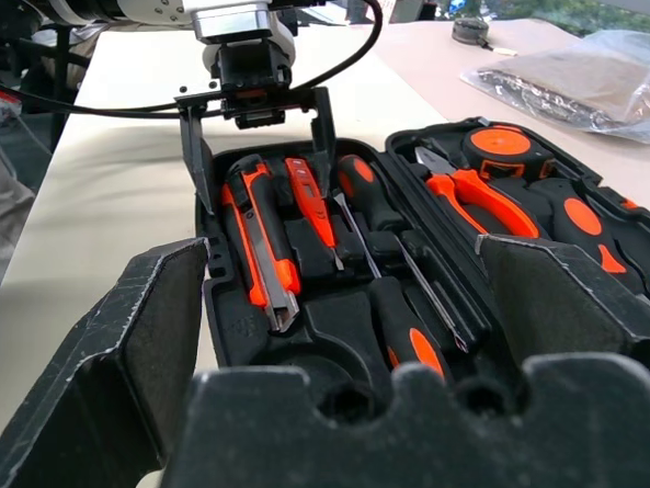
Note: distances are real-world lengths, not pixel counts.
The distance of the point at column 246, row 178 from the point at column 586, row 223 is about 22.7 centimeters.
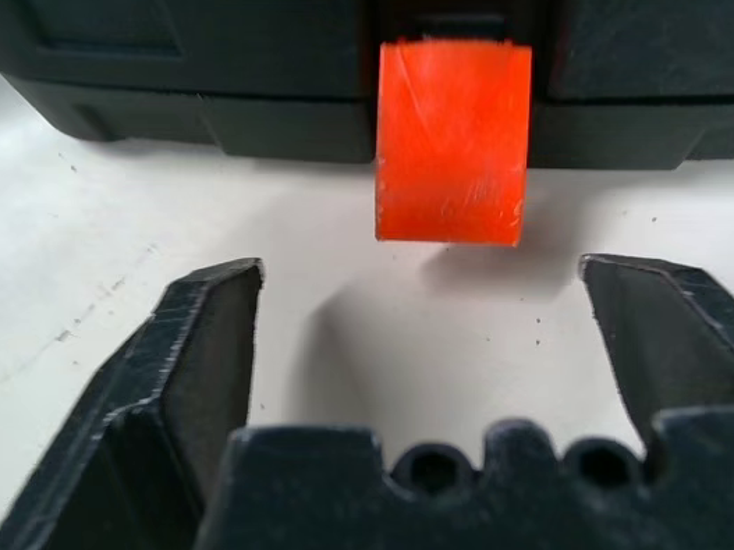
The distance of the point at column 142, row 203 from the point at column 463, row 82 is about 8.6 centimeters.
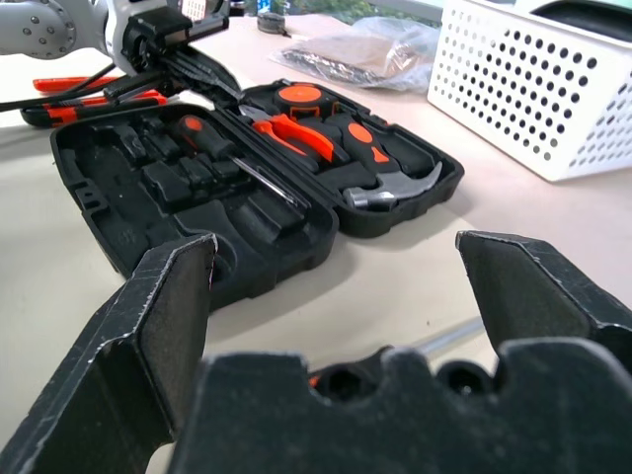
The distance of the point at column 279, row 300 from the point at column 14, row 392 is about 13.9 centimeters.
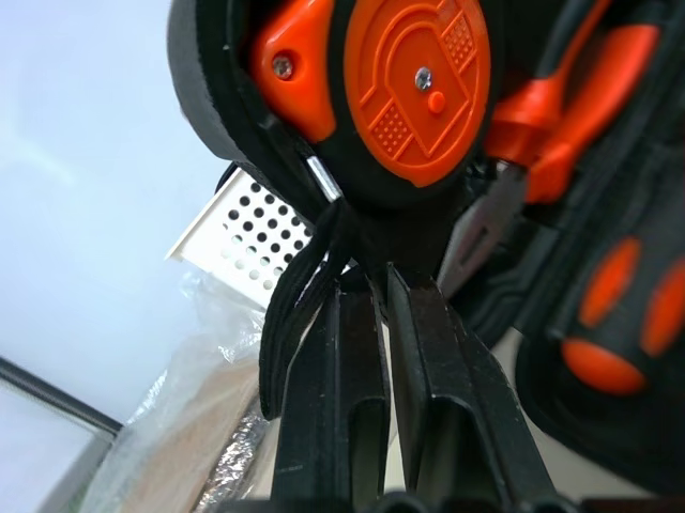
The distance of the point at column 150, row 435 from the point at column 573, row 239 is about 37.3 centimeters.
